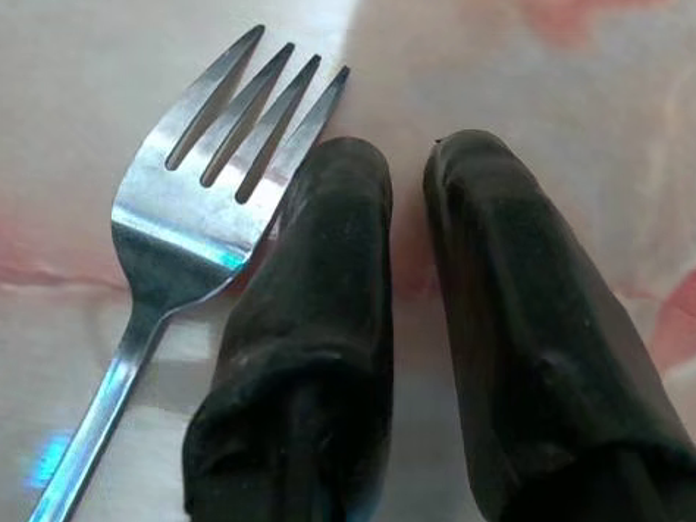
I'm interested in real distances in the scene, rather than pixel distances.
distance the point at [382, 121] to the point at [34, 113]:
0.063 meters
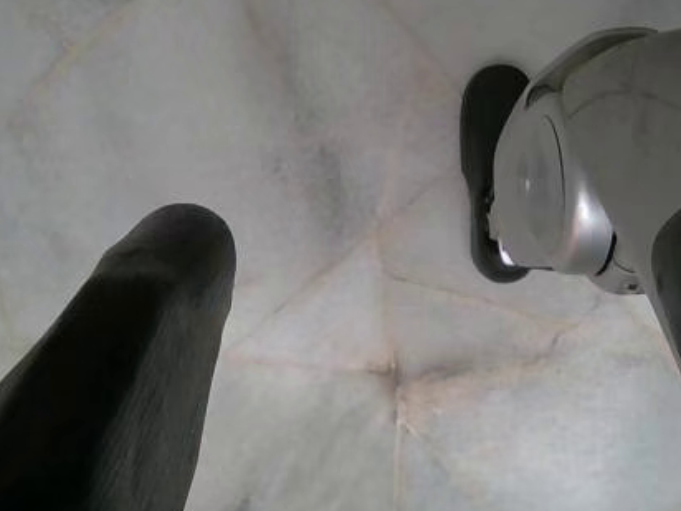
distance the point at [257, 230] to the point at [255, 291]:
0.059 meters
